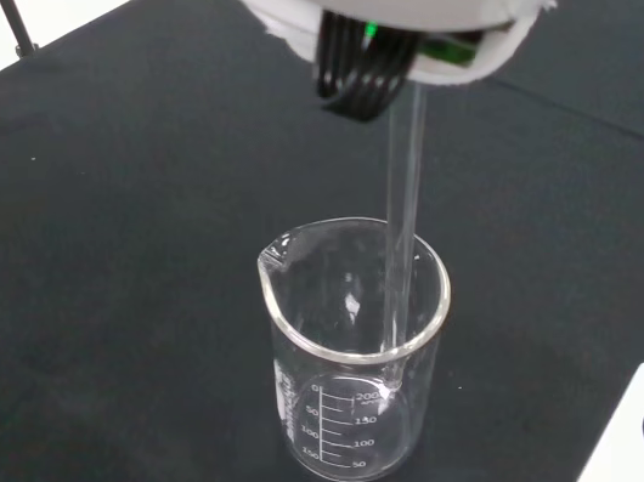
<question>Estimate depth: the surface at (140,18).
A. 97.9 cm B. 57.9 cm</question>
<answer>B. 57.9 cm</answer>
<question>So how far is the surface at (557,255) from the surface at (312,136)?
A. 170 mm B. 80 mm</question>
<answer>A. 170 mm</answer>
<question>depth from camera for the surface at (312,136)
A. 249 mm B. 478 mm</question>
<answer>B. 478 mm</answer>
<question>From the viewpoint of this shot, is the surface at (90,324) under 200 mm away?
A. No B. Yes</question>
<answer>A. No</answer>
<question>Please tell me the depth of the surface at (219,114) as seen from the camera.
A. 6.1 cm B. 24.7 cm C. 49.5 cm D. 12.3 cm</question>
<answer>C. 49.5 cm</answer>
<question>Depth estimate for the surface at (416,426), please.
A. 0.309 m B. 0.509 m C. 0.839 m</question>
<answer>A. 0.309 m</answer>
